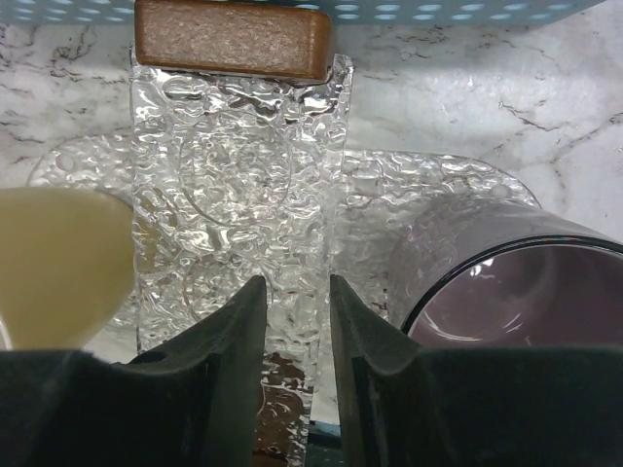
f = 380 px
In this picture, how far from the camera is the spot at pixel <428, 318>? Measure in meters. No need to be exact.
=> 0.20 m
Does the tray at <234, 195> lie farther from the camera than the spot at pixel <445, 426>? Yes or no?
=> yes
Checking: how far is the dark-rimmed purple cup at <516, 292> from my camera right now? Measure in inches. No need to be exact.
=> 8 in
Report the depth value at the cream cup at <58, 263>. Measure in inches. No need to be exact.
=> 6 in
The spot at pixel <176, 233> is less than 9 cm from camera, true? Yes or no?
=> no
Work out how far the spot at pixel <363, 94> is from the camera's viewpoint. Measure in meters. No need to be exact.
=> 0.18 m
